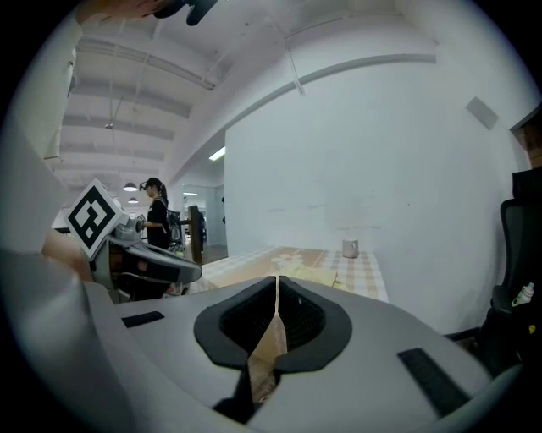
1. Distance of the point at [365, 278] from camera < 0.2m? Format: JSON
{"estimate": false}
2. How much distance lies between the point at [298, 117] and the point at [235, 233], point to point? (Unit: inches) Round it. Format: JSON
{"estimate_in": 48}
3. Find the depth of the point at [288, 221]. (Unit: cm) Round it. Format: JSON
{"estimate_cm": 93}
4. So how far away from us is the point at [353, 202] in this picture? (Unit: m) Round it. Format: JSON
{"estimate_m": 0.68}
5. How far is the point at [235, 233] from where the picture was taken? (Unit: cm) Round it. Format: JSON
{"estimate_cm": 129}
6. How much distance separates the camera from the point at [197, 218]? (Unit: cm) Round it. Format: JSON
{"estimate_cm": 217}
